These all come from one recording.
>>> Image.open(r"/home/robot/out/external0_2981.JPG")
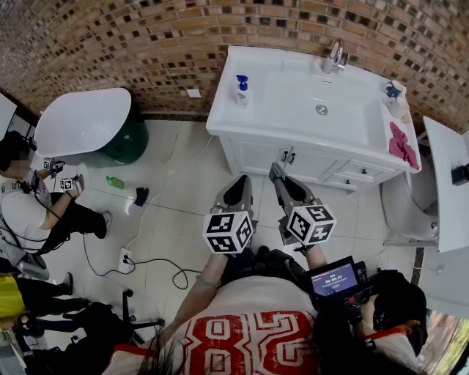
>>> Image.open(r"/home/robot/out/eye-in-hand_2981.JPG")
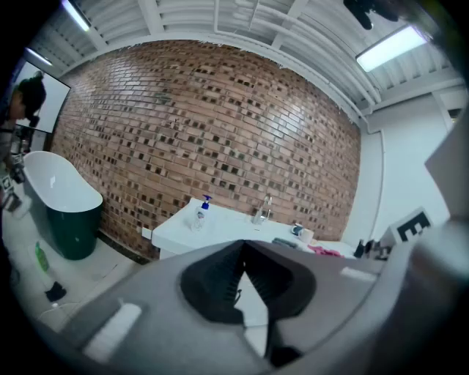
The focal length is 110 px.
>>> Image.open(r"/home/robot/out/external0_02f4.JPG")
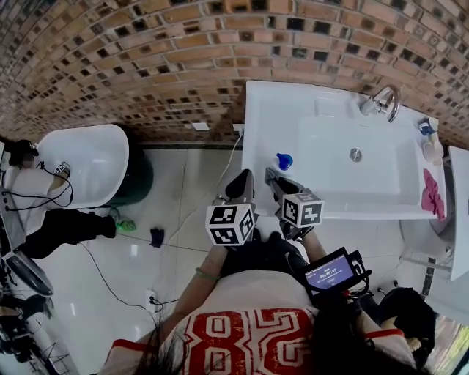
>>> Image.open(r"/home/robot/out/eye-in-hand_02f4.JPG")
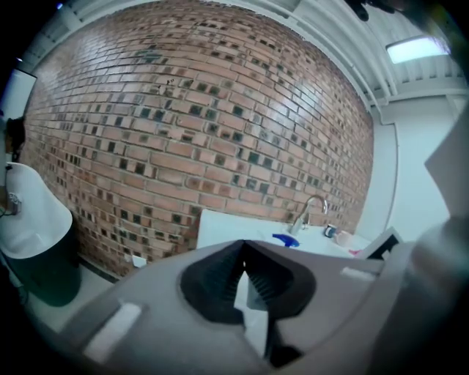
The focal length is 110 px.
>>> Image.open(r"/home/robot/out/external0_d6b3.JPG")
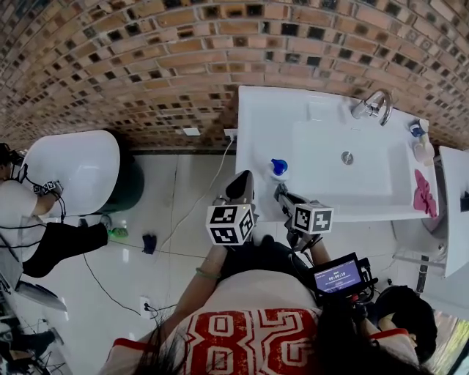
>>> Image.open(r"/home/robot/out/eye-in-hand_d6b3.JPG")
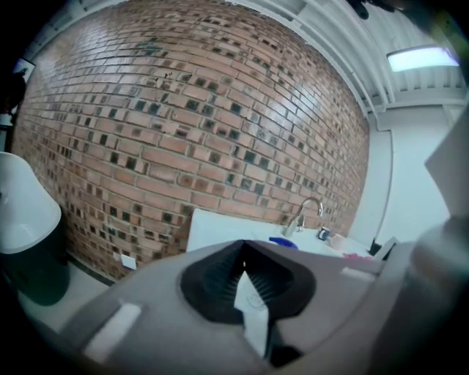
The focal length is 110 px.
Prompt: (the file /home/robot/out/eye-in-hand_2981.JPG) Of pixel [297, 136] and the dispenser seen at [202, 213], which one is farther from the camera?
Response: Pixel [297, 136]

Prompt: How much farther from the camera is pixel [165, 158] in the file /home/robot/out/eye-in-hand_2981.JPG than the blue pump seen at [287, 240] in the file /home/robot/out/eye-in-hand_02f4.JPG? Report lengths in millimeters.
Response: 549 millimeters

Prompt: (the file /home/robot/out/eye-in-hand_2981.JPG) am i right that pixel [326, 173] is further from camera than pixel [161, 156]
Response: Yep

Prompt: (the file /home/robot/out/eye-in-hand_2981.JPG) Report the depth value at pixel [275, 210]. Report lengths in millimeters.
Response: Around 876 millimeters

